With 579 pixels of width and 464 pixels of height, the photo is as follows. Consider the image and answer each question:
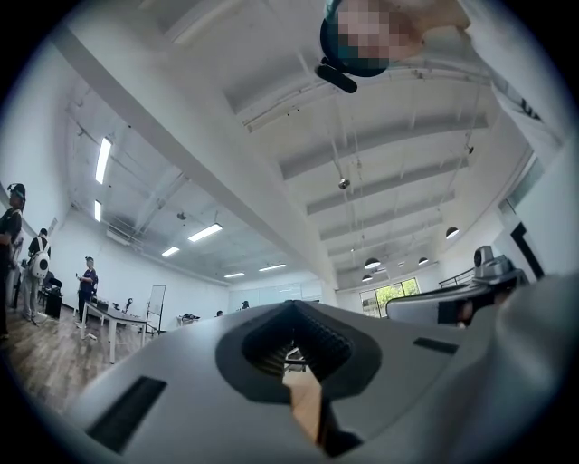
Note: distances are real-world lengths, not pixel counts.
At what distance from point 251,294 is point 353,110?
735.3 cm

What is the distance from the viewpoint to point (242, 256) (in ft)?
19.21

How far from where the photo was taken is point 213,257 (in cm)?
566.6

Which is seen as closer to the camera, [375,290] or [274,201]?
[274,201]

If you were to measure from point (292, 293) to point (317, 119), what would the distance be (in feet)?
19.84

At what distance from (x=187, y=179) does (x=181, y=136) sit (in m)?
2.09

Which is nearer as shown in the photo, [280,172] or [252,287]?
[280,172]

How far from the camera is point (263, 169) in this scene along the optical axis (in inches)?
77.16

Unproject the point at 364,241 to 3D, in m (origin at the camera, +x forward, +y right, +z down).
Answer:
(5.530, 3.235, 0.429)

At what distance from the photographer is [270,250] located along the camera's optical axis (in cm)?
551.1

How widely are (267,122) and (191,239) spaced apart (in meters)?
3.14

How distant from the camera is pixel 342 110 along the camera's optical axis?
5.388 ft

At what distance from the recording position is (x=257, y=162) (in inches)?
71.89

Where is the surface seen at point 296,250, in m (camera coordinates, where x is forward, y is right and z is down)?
(2.413, 0.111, 0.337)

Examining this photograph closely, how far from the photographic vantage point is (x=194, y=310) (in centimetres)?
478.0

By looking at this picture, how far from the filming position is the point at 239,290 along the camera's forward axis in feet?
21.11

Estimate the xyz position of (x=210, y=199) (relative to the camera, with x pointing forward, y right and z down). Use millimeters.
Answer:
(3042, -1963, -786)

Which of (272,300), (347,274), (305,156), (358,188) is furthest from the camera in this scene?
(347,274)

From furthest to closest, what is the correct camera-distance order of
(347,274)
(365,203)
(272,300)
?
1. (347,274)
2. (272,300)
3. (365,203)

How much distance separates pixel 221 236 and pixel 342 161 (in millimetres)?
4268

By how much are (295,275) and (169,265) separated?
5.42m

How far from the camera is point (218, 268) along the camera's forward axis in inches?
247.01

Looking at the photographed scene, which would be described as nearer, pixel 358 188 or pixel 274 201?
pixel 274 201
